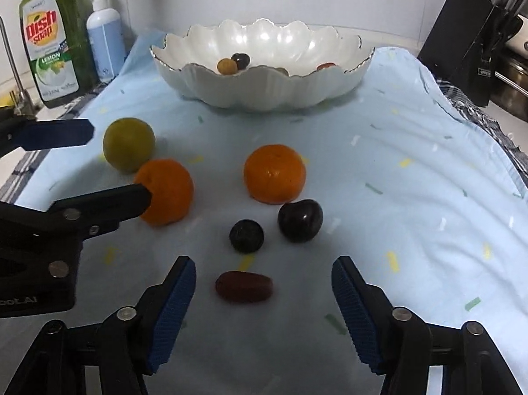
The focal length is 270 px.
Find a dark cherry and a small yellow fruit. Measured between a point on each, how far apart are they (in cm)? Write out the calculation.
Dark cherry: at (300, 220), depth ≈ 16.3 cm
Small yellow fruit: at (129, 139), depth ≈ 19.9 cm
Gap in the image plane ≈ 14.4 cm
Depth gap = 19.9 - 16.3 = 3.6 cm
Total distance = sqrt(gap in the image plane^2 + depth gap^2) = sqrt(14.4^2 + 3.6^2) = 14.8 cm
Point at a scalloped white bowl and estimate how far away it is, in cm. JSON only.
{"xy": [309, 44], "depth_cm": 39.0}
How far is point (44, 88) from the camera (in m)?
0.317
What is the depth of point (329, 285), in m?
0.150
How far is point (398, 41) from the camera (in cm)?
45.9
